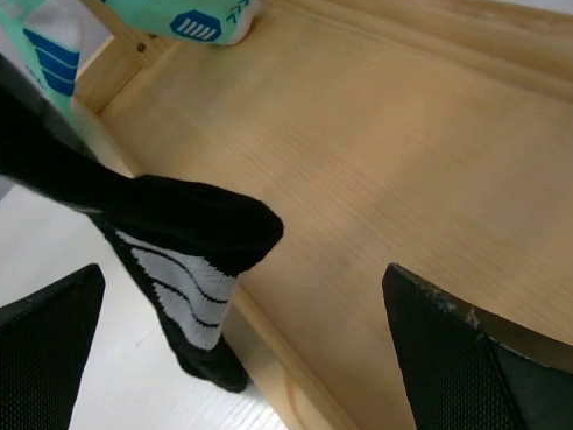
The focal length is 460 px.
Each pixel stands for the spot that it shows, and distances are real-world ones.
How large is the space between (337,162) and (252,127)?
0.096 metres

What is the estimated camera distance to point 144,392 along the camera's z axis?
12.02 inches

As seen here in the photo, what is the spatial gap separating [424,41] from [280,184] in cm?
14.1

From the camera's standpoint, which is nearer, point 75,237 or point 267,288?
point 267,288

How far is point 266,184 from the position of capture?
34.1 centimetres

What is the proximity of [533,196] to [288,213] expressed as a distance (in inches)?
5.79

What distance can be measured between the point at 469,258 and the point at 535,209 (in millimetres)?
41

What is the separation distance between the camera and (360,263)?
0.274 m

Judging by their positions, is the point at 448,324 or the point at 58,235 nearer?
the point at 448,324

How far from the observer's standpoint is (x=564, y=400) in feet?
0.228

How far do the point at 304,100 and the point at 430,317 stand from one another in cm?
27.6

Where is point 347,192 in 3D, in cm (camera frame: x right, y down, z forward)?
(4.0, -1.5, 30.3)

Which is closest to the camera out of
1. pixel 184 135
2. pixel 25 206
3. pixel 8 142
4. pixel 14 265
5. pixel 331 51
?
pixel 8 142

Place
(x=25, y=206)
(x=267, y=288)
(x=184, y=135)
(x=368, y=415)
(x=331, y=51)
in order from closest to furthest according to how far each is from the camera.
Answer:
(x=368, y=415)
(x=267, y=288)
(x=331, y=51)
(x=184, y=135)
(x=25, y=206)

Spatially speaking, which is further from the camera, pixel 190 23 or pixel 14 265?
pixel 14 265

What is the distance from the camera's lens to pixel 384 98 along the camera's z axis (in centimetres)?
32.7

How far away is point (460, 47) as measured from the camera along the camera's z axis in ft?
0.974

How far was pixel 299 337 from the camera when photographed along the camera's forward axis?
0.880 feet

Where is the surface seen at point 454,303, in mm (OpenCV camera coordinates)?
(40, 21, 112)

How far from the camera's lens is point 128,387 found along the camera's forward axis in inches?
12.36

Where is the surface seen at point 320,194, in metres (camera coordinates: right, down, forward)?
(0.023, -0.014, 0.313)

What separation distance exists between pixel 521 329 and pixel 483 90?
230 millimetres

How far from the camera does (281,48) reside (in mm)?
415
